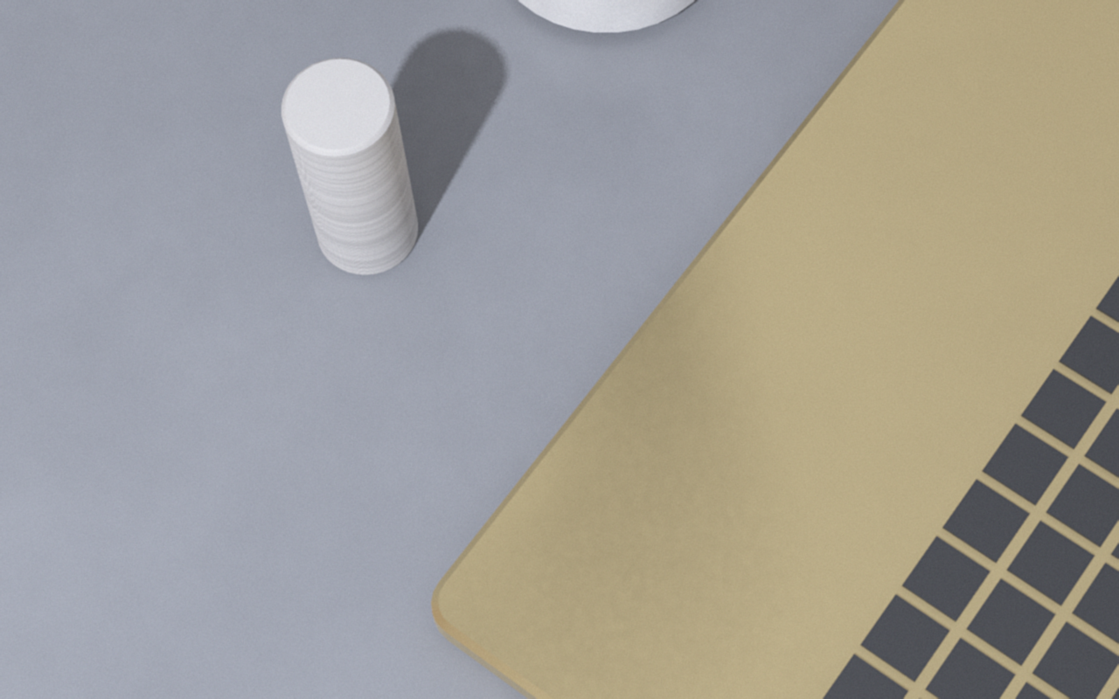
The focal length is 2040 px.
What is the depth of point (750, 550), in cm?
51.8
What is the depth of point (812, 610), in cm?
51.1
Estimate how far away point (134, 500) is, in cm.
54.0
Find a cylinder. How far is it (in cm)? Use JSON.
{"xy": [351, 163], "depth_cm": 50.7}
